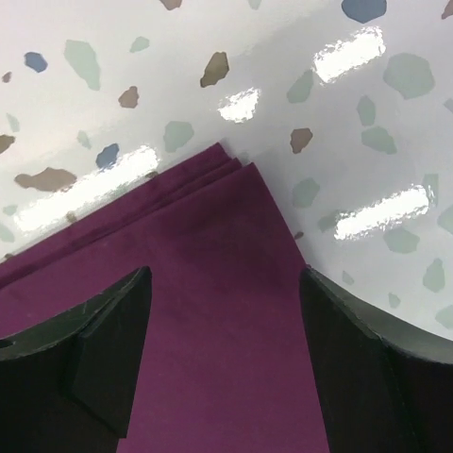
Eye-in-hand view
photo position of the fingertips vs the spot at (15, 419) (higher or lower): Higher.
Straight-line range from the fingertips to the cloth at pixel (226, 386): 89mm.
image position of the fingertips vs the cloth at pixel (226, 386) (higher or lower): Higher.
